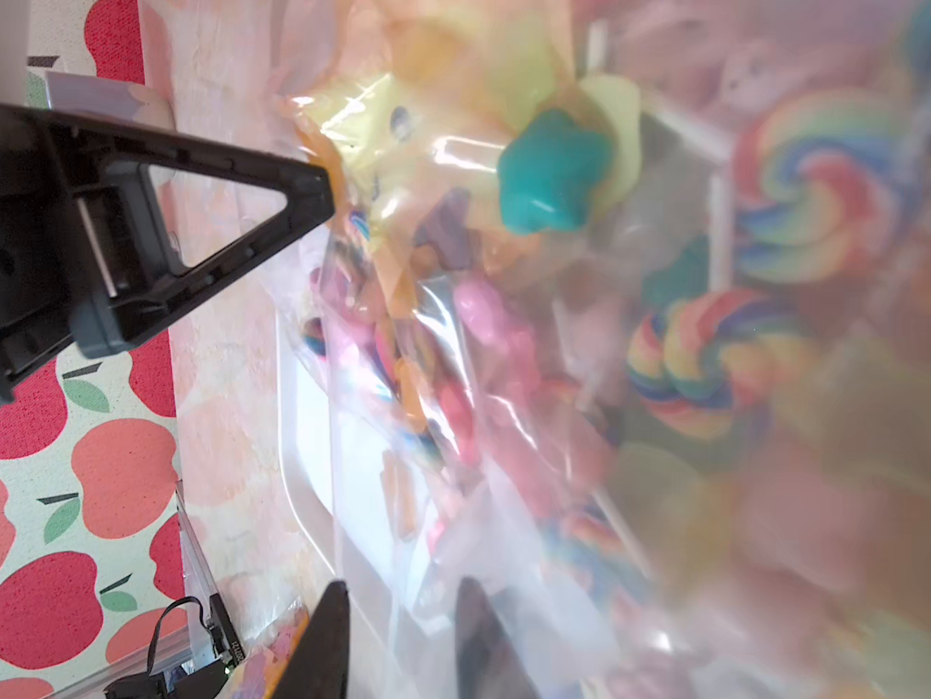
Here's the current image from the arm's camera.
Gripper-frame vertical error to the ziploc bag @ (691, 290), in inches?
up by 2.3 in

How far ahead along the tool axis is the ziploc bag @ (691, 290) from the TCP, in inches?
0.5 in

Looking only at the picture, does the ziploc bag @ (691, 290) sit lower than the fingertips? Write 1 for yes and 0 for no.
0

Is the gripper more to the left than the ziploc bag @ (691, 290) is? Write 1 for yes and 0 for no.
1

